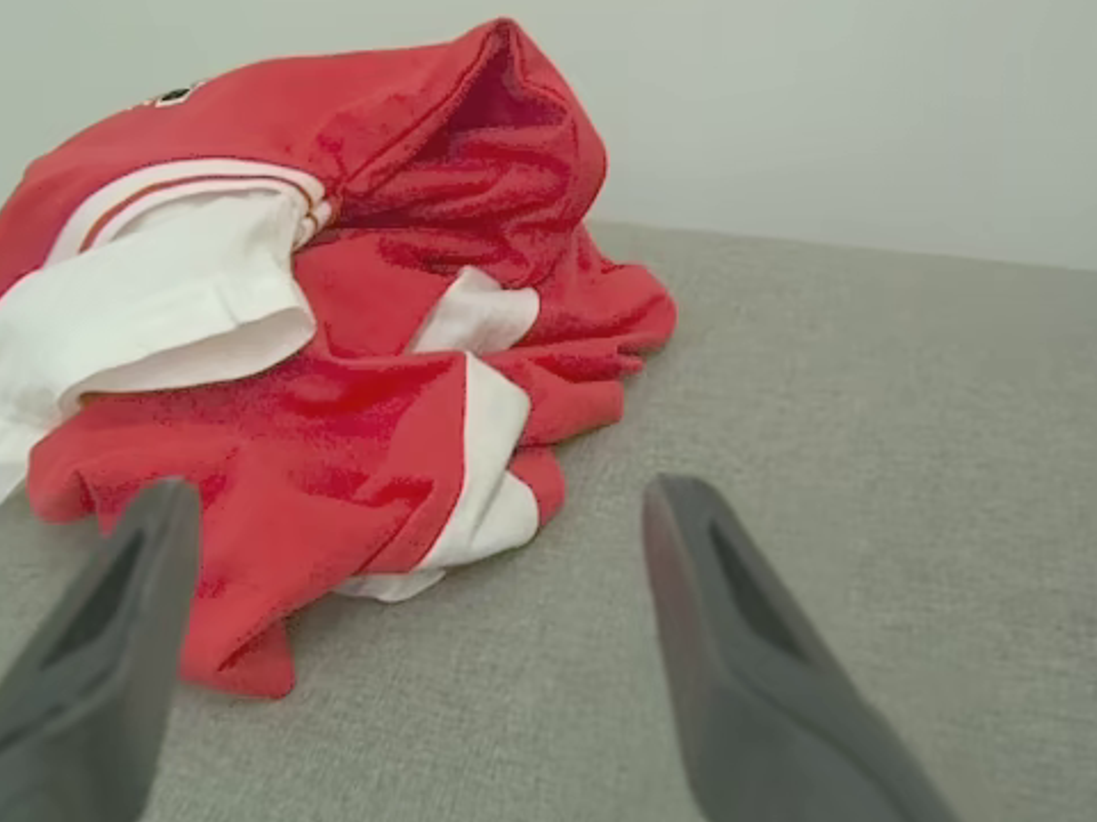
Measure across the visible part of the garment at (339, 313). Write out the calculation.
Actual span ≈ 20.9 cm
Opposite edges: (33, 506), (602, 149)
Span in the image = √((602 − 33)² + (506 − 149)²) = 672 px
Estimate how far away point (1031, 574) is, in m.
0.275
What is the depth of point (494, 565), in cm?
29.4
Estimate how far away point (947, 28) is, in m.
0.572
